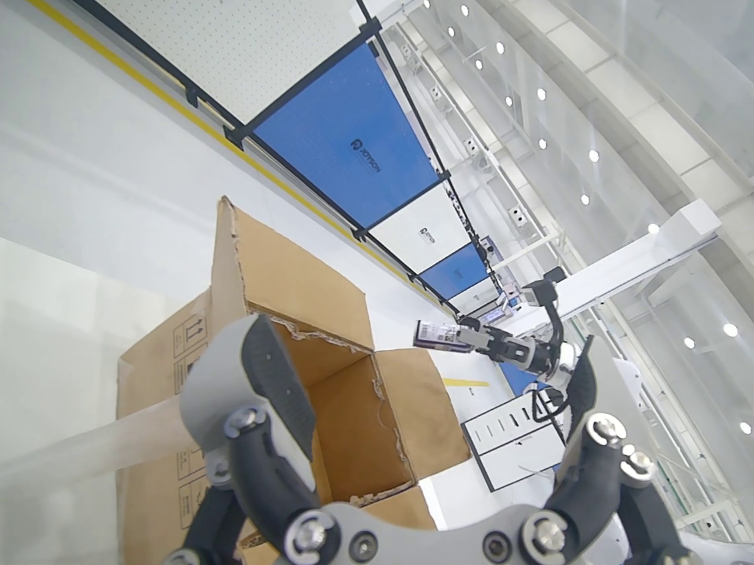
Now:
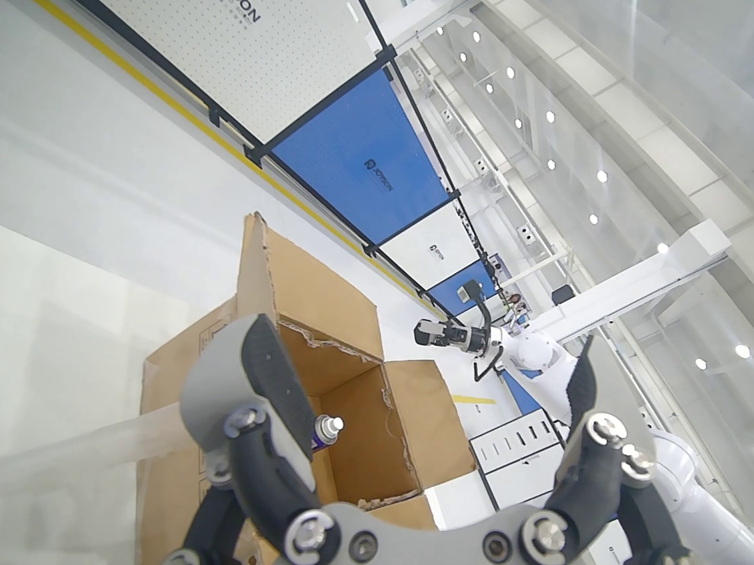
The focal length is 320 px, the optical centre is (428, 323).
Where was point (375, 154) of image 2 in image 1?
[361, 135]
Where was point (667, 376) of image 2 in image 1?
[656, 355]
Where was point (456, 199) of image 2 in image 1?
[446, 180]
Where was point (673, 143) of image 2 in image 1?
[664, 121]
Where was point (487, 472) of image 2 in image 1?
[480, 453]
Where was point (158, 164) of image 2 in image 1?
[133, 148]
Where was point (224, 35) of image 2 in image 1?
[198, 10]
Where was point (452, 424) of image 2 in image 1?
[446, 413]
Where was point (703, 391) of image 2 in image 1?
[692, 369]
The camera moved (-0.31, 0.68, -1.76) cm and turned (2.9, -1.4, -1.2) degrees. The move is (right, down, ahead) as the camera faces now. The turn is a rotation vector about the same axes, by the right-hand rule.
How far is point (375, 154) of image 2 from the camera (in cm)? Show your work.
In image 1: (361, 135)
Lens distortion: small
Corrected for the turn = (361, 135) rotated by (-2.9, 1.4, 1.2) degrees = (375, 156)
Shift in y = 156 - 154 = 2 px, too small to triangulate
Depth: about 239.6 cm
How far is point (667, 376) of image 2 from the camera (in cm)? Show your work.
In image 1: (656, 355)
Lens distortion: small
Corrected for the turn = (656, 355) rotated by (-2.9, 1.4, 1.2) degrees = (669, 377)
Shift in x = 669 - 667 = 2 px, too small to triangulate
Depth: about 622.0 cm
